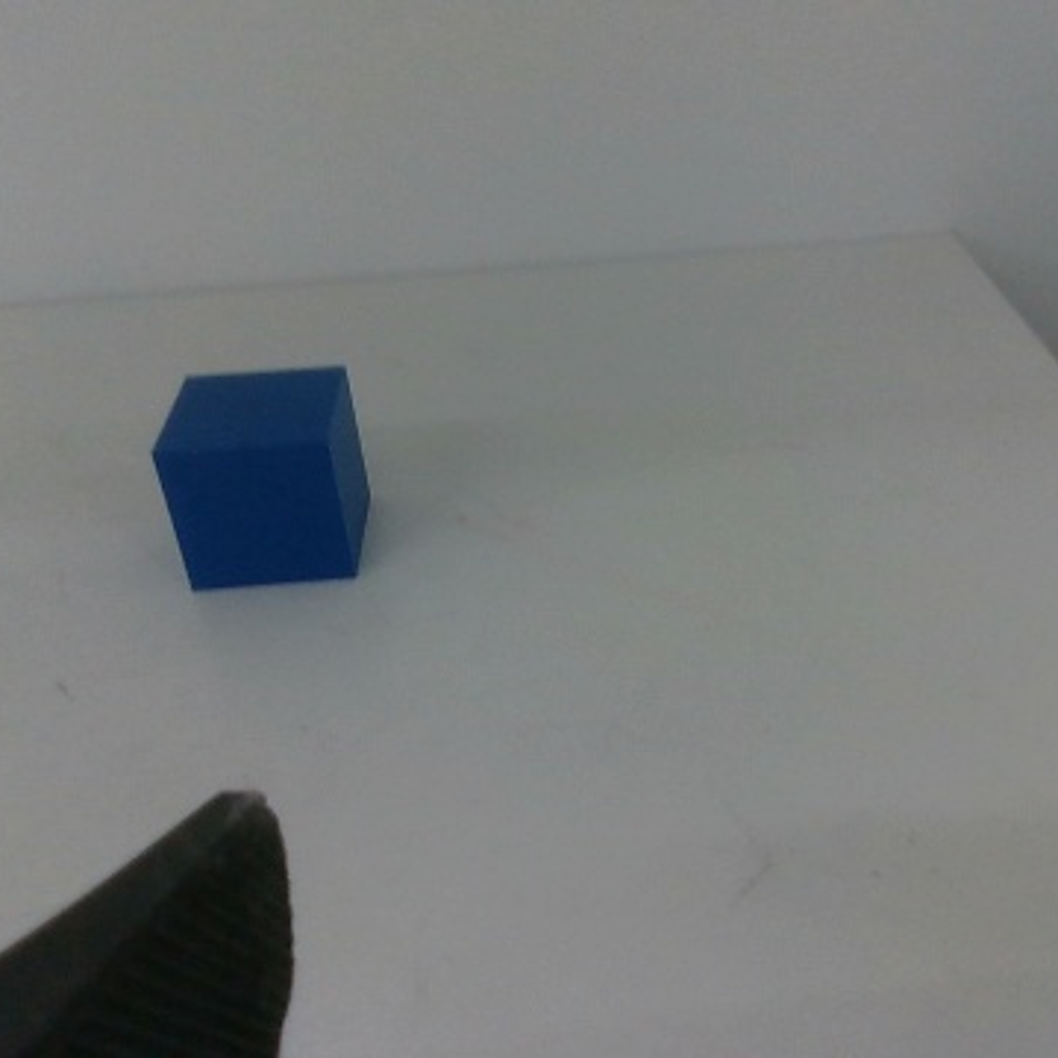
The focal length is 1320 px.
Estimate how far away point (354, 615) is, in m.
0.40
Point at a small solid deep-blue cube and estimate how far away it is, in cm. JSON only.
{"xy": [257, 456], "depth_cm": 38.8}
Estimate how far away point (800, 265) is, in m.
0.61
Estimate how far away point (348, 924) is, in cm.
30.0
